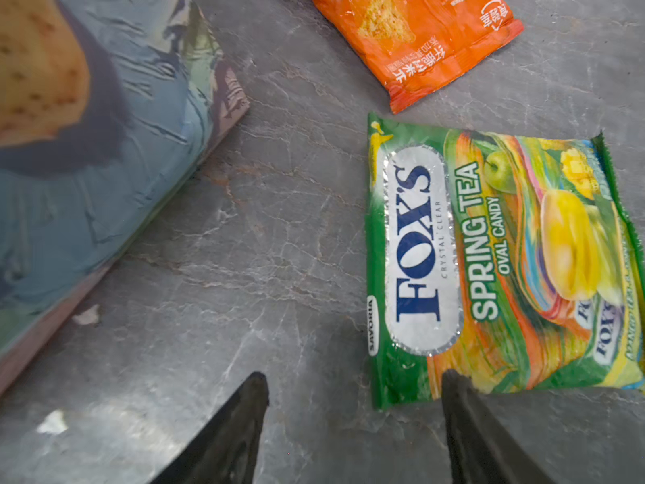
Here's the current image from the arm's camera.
Prompt: If the green packet at <507, 274> were put where the orange packet at <421, 42> is and the orange packet at <421, 42> where the green packet at <507, 274> is, would the orange packet at <421, 42> be moving toward the camera?
Response: yes

Prompt: For a narrow frame that holds only half the photo, left or right, which half should go in so the green packet at <507, 274> is excluded?
Response: left

Prompt: If the photo is revealed on screen with a downward wipe, which of the orange packet at <421, 42> or the green packet at <507, 274> shows up first?
Response: the orange packet

Prompt: Between saying the orange packet at <421, 42> is on the photo's right and saying it is on the photo's left, which is accurate, the first or the second?
Response: the first

Prompt: Treated as a south-up map, would the green packet at <507, 274> lie to the north of the orange packet at <421, 42>?
Response: yes

